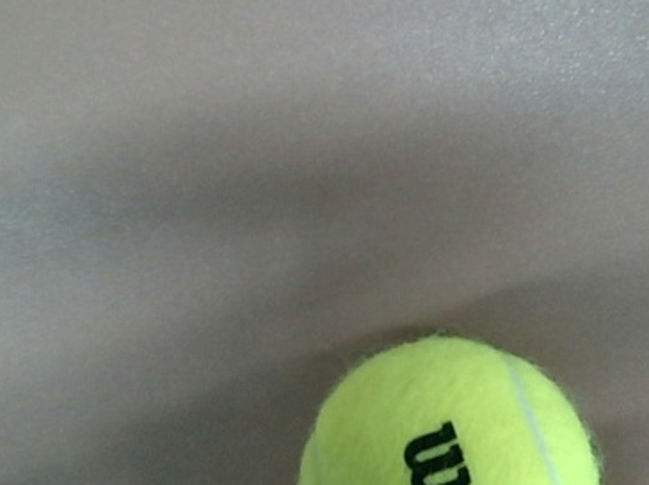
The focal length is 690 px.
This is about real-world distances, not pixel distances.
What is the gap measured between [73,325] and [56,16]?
79 mm

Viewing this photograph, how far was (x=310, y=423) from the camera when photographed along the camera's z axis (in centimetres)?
19.1

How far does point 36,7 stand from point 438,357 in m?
0.129

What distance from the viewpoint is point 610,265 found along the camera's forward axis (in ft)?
0.561

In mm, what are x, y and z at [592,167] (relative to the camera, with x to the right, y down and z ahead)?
(68, -19, 168)

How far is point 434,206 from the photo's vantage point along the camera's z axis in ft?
0.575

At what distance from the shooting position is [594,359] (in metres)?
0.176

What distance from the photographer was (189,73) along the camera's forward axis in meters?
0.178

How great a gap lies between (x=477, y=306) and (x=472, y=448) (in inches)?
1.98

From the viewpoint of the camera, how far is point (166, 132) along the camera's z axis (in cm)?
18.2

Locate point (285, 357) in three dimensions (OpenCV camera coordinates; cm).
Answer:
(-1.0, 3.1, 18.8)

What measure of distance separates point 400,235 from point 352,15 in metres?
0.055

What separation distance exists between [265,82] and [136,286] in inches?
2.52

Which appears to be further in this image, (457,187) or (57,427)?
(57,427)

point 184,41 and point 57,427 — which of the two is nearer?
point 184,41

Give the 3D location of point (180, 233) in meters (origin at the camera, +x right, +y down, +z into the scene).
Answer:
(-0.037, -0.002, 0.186)

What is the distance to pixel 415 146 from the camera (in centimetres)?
17.3

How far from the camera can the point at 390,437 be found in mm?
140

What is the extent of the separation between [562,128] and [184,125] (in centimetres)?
9.5

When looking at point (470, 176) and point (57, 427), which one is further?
point (57, 427)

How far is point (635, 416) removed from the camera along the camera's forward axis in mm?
177
